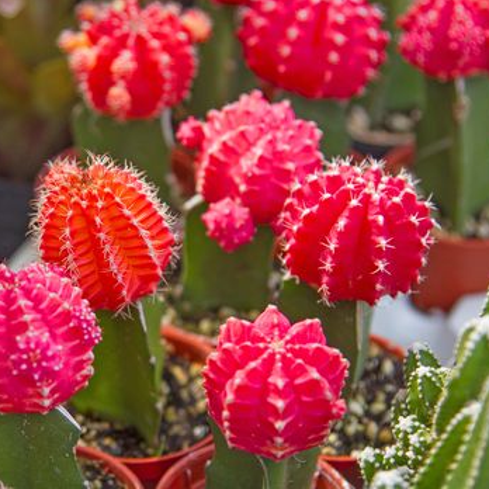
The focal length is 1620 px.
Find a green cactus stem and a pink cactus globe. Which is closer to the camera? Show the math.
Green cactus stem: pixel (458, 148), depth ≈ 64.4 cm
Pink cactus globe: pixel (17, 337), depth ≈ 42.0 cm
Depths: 42.0 < 64.4
Answer: pink cactus globe
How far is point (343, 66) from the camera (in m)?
0.564
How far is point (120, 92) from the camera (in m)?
0.573
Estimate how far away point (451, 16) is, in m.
0.592
